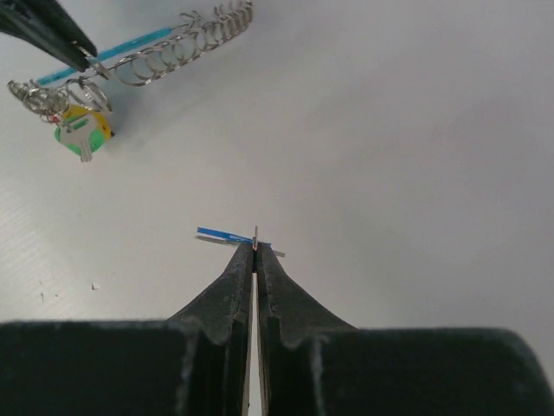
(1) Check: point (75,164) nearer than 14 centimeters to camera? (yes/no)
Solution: No
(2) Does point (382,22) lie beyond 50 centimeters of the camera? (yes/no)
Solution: No
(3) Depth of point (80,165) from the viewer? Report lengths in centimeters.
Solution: Approximately 28.7 centimeters
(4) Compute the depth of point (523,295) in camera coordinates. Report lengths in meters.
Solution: Approximately 0.342 meters
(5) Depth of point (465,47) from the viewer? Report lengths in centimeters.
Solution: Approximately 35.8 centimeters
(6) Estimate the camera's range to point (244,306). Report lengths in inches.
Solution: Approximately 3.4 inches
